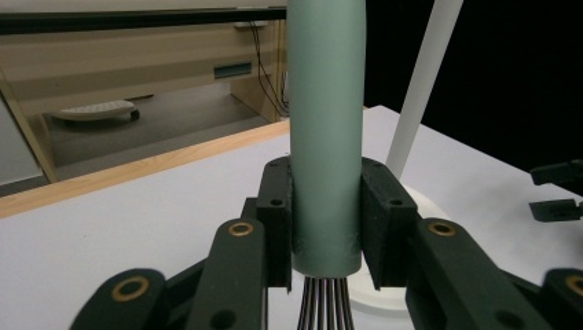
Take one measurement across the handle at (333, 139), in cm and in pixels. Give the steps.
Physical size ≈ 2.2 cm
Edges: (290, 139), (360, 139)
Size in the image = 360 − 290 = 70 px
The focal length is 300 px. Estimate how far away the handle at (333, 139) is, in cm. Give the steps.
Depth = focal length × physical size / size in the image = 300 × 2.2 / 70 = 9.4 cm
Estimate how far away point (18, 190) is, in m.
1.32
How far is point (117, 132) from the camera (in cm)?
177.6
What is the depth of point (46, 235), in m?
0.32
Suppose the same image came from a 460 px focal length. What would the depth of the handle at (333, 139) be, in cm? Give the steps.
Depth = focal length × physical size / size in the image = 460 × 2.2 / 70 = 14.5 cm
